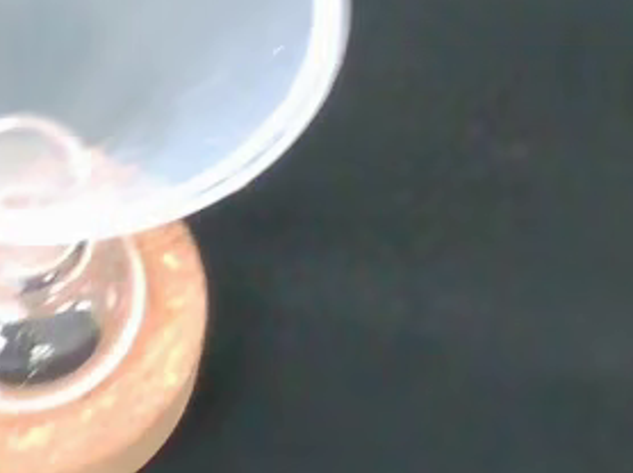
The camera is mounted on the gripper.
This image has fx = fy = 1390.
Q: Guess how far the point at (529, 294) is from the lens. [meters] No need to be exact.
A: The range from the camera to the point at (529, 294) is 0.37 meters.
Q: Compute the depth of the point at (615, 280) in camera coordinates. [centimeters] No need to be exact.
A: The camera sees the point at (615, 280) at a depth of 37 centimeters.
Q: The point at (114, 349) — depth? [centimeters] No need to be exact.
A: The estimated depth of the point at (114, 349) from the camera is 30 centimeters.
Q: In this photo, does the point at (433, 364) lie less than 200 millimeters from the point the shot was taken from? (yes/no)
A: No.
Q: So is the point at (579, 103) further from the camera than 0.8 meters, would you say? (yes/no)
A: No.
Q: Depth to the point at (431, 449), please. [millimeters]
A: The estimated depth of the point at (431, 449) from the camera is 344 millimeters.
